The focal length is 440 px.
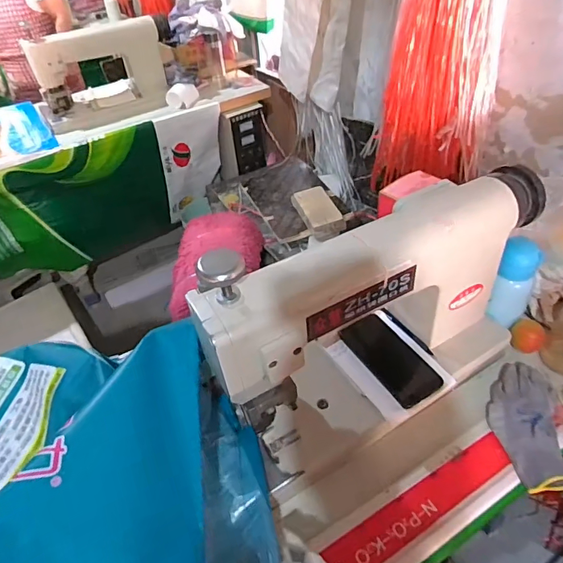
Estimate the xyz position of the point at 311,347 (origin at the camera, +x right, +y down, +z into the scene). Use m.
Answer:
(0.049, 0.107, 0.710)

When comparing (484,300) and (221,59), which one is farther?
(221,59)

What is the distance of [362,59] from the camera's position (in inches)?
54.35

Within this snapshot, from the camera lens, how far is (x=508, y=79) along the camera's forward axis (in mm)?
1025

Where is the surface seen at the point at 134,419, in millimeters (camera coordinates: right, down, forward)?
(-157, 147, 467)

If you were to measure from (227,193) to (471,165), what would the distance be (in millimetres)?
934

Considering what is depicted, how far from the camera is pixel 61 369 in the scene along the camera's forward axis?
60.5cm

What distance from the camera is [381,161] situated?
3.879ft

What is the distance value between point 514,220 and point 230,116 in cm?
127.0

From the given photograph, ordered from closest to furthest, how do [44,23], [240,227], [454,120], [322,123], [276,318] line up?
[276,318], [454,120], [240,227], [322,123], [44,23]

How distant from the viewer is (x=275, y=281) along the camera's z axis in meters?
0.50

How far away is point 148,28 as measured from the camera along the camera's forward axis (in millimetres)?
1575

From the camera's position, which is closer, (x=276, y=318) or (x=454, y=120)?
(x=276, y=318)

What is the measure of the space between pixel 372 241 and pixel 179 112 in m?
1.30

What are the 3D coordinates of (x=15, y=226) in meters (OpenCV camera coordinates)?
(-0.957, -0.197, 1.571)

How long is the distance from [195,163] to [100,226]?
0.46 meters

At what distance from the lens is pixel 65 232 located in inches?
66.47

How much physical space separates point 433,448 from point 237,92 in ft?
4.91

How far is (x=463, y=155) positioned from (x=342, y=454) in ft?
2.63

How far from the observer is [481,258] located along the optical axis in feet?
2.10

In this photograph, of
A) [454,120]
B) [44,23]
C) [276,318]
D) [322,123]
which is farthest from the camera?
[44,23]

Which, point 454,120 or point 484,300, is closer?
point 484,300

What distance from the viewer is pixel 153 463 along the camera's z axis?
0.44 m
